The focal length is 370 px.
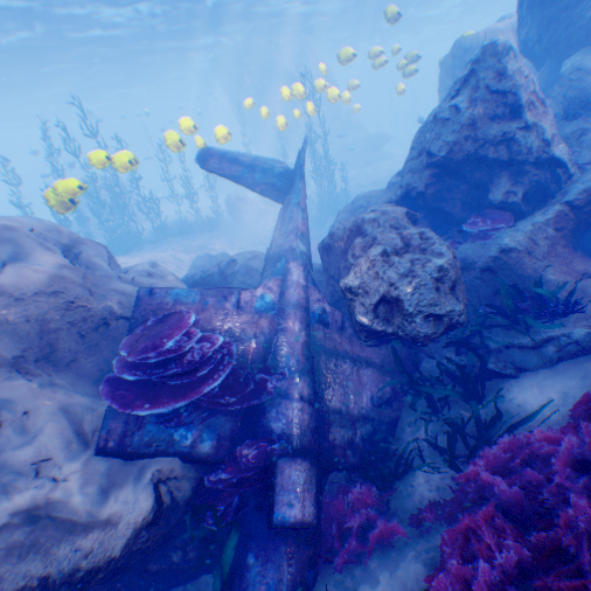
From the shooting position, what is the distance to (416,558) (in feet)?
13.8

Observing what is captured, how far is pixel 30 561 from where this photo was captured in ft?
12.6

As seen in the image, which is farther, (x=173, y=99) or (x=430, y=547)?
(x=173, y=99)

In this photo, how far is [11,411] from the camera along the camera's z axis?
482 cm

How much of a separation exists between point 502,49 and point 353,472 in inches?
338

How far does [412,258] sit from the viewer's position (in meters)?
5.46

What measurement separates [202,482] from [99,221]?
21868mm

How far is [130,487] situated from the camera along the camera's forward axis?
471cm

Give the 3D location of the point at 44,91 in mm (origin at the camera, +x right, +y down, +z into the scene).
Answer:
(-23963, -19547, 38867)

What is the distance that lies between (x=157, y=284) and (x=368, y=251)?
4513mm

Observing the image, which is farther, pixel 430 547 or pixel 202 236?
pixel 202 236

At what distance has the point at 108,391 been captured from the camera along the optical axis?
16.7ft

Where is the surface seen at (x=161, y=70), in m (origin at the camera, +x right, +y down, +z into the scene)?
(-13.38, -22.72, 40.14)

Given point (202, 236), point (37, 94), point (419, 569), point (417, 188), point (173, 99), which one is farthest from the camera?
point (173, 99)

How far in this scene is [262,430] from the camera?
17.6 feet

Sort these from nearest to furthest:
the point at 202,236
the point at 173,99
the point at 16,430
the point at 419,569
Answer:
the point at 419,569 → the point at 16,430 → the point at 202,236 → the point at 173,99

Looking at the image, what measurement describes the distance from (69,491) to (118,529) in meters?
0.73

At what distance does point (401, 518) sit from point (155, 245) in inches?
868

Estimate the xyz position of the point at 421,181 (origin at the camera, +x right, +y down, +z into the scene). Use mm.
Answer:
(2927, -2622, 8589)

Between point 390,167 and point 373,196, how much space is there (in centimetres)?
2541

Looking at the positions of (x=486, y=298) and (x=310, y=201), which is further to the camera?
(x=310, y=201)

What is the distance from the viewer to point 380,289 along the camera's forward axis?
5415 mm

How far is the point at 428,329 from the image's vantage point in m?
5.01
